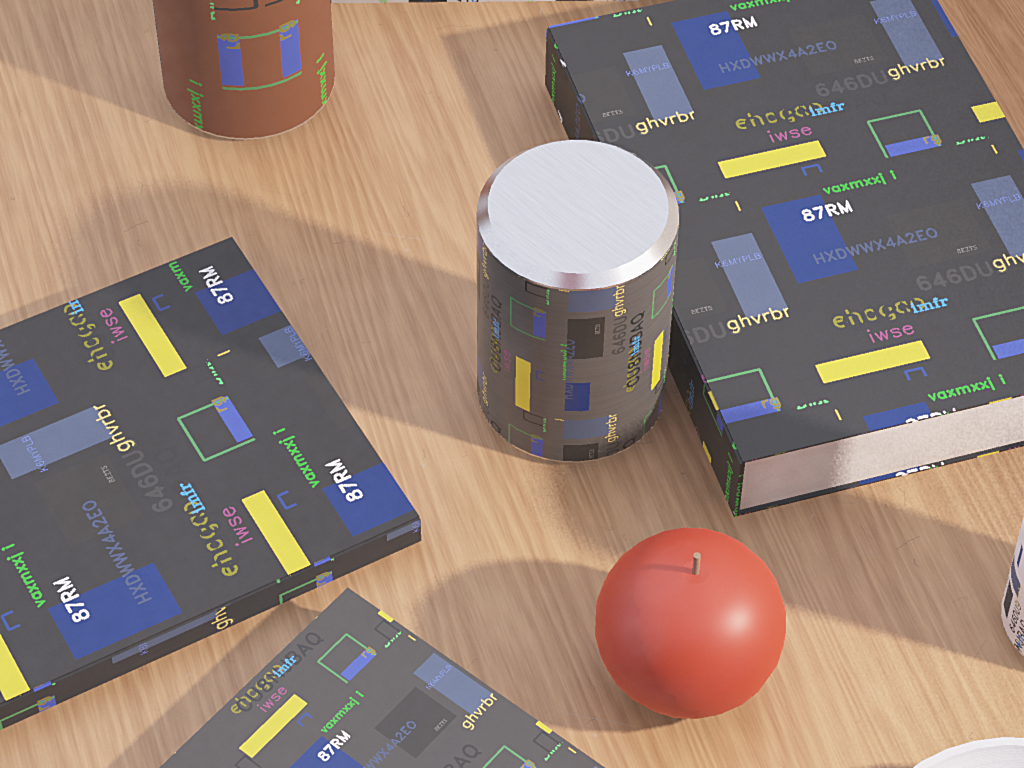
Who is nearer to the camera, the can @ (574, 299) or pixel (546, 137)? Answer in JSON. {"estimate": "can @ (574, 299)"}
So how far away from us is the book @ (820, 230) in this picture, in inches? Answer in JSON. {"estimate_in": 43.2}
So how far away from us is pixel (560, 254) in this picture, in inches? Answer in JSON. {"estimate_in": 38.9}
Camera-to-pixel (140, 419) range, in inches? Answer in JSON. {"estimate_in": 41.7}
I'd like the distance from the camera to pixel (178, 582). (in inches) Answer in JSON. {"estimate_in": 39.8}
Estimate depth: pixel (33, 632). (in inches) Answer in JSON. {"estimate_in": 39.3}
